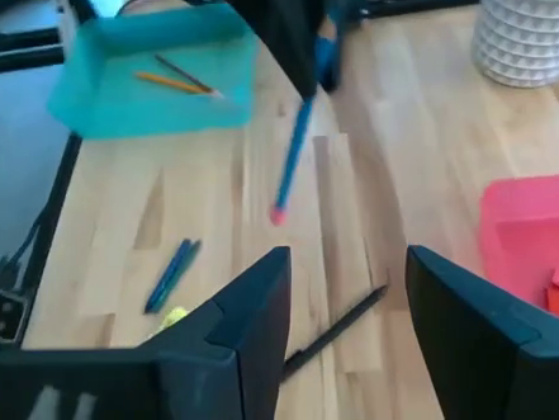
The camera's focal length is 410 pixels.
how much further does the gripper need to advance to be level with the blue pencil at pixel (325, 43)
[cm] -> 11 cm
camera to the blue pen at pixel (170, 272) distance pls
[cm] -> 43 cm
wrist camera: gripper needs up or down to point at the blue pen at pixel (170, 272)? -> Down
Robot, how far up or down in your own frame do you need to shift to line up with the blue pencil at pixel (325, 43) (cm)? -> 5 cm up
